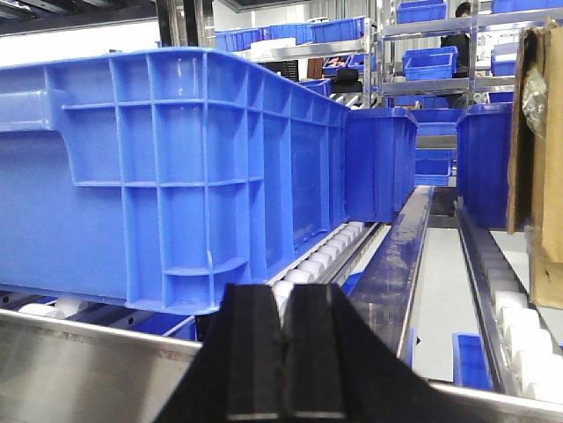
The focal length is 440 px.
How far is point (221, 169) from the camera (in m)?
0.29
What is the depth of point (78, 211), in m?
0.31
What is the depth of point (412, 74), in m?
2.62
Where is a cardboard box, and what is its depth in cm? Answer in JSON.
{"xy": [536, 141], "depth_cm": 31.7}
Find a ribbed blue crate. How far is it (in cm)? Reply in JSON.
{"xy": [175, 175], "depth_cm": 27.6}
